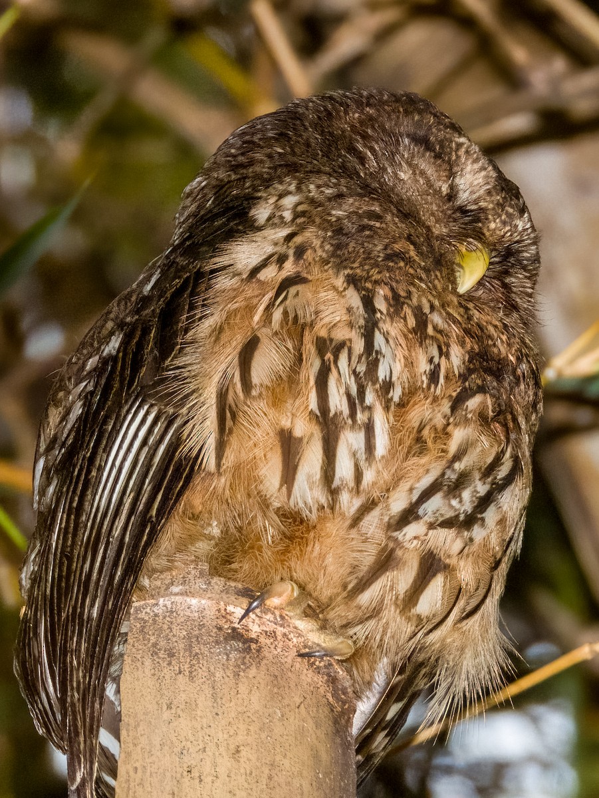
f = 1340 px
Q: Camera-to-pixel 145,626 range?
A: 12.6in.
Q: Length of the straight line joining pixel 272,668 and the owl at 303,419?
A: 2.8in.
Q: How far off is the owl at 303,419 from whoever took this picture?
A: 13.9in.
